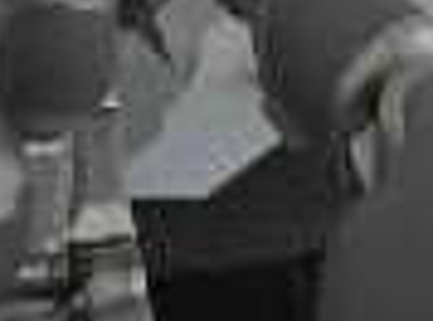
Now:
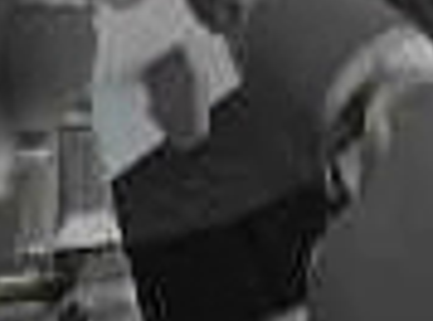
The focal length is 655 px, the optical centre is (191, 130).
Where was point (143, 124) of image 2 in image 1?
[259, 124]
